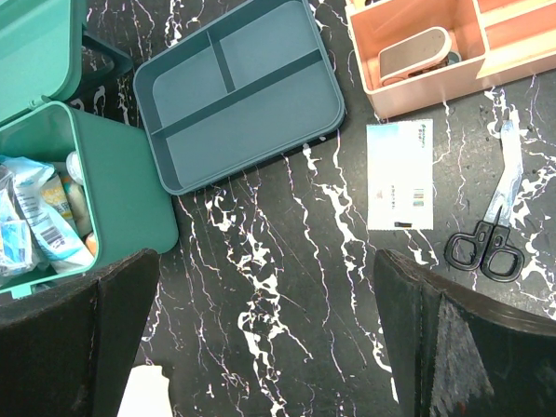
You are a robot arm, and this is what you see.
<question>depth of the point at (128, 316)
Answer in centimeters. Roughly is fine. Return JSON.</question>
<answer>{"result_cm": 12}</answer>
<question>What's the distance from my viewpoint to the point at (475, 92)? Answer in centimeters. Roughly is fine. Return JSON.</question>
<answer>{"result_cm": 32}</answer>
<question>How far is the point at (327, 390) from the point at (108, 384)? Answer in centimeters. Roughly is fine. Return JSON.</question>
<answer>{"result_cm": 32}</answer>
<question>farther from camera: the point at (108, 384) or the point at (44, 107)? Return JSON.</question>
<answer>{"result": "point at (44, 107)"}</answer>
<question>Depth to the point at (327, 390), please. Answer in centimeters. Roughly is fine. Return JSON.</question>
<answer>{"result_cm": 37}</answer>
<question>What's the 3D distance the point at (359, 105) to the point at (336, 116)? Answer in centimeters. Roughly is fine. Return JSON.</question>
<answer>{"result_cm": 4}</answer>
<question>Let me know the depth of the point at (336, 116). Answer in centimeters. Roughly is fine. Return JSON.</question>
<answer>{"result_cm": 34}</answer>
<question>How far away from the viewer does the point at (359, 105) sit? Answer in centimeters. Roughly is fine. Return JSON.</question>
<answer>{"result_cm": 36}</answer>
